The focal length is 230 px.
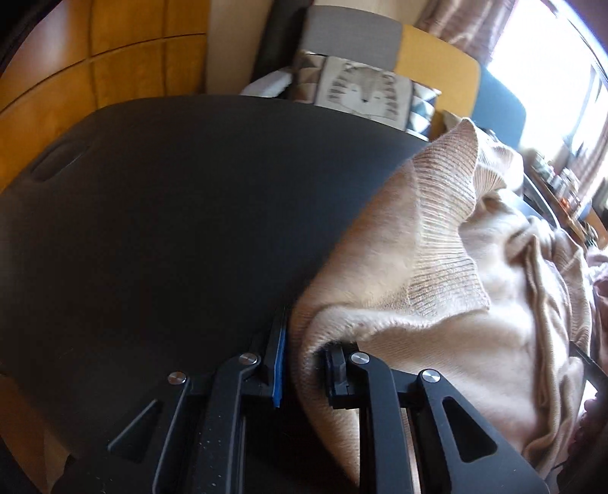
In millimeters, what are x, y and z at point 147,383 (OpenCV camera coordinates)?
(-106, 92, 119)

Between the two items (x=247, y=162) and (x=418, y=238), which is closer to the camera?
(x=418, y=238)

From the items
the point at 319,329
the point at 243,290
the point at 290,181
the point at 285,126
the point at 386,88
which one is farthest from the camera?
the point at 386,88

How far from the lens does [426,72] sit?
23.10 inches

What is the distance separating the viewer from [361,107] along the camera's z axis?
2.108 feet

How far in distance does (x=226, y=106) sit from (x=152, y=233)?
30.2cm

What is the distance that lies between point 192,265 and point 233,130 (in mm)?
228

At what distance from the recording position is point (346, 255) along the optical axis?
116 mm

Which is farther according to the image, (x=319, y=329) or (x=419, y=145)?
(x=419, y=145)

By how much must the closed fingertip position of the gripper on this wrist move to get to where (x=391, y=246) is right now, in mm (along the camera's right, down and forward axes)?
(49, -38, -15)

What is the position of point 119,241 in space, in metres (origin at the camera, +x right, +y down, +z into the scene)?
(-0.171, -0.011, 0.177)

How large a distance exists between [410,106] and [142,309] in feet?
2.891

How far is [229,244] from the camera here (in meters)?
0.191

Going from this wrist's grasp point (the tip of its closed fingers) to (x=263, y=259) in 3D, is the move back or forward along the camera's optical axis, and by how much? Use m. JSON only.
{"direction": "forward", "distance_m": 0.058}

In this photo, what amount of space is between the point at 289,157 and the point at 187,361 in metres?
0.243

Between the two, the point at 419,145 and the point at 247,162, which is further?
the point at 419,145

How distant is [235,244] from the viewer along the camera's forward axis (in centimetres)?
19.3

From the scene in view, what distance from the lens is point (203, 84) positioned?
35.88 inches

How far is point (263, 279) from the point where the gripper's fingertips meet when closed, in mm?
56

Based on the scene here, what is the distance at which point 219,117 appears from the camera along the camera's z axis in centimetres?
32.4

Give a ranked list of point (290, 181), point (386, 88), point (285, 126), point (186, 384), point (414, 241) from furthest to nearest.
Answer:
1. point (386, 88)
2. point (285, 126)
3. point (290, 181)
4. point (414, 241)
5. point (186, 384)

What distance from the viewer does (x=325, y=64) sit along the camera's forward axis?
594mm

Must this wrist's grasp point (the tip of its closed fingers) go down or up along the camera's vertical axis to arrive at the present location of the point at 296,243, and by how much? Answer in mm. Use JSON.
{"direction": "up", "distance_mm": 43}

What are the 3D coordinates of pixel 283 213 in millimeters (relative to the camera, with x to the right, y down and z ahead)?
(-13, -37, 218)

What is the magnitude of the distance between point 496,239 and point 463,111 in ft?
2.895

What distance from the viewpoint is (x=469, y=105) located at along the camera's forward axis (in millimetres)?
616

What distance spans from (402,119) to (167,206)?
769 mm
